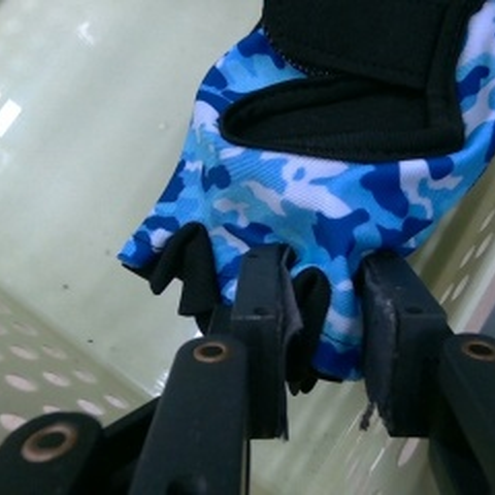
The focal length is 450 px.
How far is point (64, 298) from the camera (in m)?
0.181
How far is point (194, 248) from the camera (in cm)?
11.3
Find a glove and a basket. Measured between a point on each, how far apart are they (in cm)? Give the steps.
Glove: pixel (347, 128), depth ≈ 9.1 cm
Basket: pixel (19, 97), depth ≈ 21.2 cm
Gap across the image ≈ 14.6 cm
Depth gap = 21.2 - 9.1 = 12.1 cm
Total distance = sqrt(gap across the image^2 + depth gap^2) = sqrt(14.6^2 + 12.1^2) = 19.0 cm
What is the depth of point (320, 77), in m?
0.095
